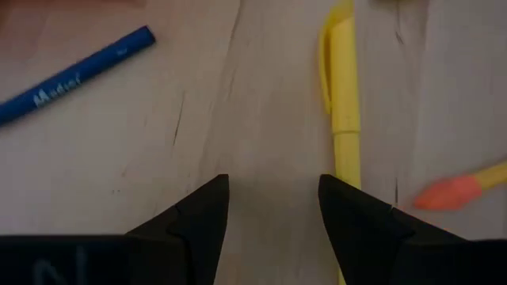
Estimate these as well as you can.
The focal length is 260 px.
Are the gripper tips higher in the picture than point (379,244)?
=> yes
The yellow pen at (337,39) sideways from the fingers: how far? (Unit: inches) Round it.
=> 1 in to the right
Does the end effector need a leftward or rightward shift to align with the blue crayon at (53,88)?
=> left
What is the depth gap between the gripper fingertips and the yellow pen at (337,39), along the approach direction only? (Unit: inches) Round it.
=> about 1 in
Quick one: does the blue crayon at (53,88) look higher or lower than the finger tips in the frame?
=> higher
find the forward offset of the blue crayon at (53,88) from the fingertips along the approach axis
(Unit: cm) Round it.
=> about 2 cm
